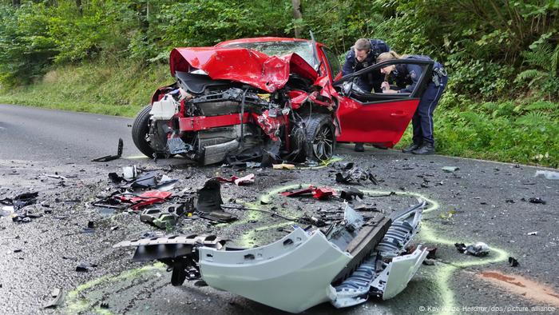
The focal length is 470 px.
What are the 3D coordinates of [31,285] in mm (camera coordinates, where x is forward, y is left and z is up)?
(2631, 1385, -712)

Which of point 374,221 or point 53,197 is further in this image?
point 53,197

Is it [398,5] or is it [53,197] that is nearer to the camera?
[53,197]

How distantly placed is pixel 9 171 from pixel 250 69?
10.7 feet

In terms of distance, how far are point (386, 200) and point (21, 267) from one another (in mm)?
3044

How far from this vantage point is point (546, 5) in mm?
7641

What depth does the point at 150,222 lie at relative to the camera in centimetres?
361

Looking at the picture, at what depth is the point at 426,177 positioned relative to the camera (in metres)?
5.48

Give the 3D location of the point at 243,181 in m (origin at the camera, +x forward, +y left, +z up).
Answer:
(5.11, 0.39, -0.26)

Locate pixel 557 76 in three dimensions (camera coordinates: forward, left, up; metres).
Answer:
(8.77, -5.17, 1.51)

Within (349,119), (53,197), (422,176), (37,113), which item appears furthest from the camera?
(37,113)

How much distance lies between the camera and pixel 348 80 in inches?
260

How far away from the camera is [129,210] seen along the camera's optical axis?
4.04 metres

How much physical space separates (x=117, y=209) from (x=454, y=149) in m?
5.18

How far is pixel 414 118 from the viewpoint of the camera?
733 cm

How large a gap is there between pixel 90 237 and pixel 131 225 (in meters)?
0.33

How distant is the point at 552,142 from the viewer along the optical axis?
6.76 m

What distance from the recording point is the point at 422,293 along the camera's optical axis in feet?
8.22

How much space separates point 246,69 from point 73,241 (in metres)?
3.51

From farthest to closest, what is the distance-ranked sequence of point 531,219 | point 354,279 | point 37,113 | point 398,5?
1. point 37,113
2. point 398,5
3. point 531,219
4. point 354,279

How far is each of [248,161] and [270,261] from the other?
419 cm

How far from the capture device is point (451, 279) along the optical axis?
2.68 meters

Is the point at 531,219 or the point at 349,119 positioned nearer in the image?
the point at 531,219
